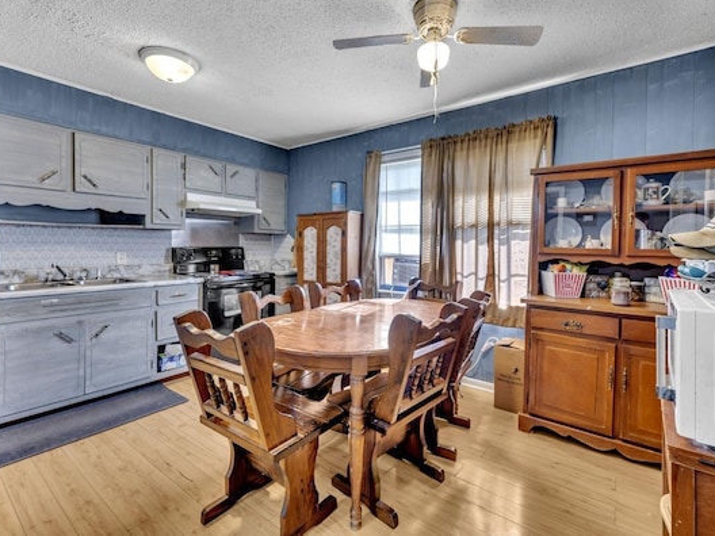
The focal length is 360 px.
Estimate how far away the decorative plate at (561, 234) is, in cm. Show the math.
Endpoints: (545, 231), (582, 231)
Actual size ~ 26.9 cm
Size in pixels = 582 - 545 = 37 px
Depth = focal length * actual size / size in pixels = 360 * 26.9 / 37 = 261.7 cm
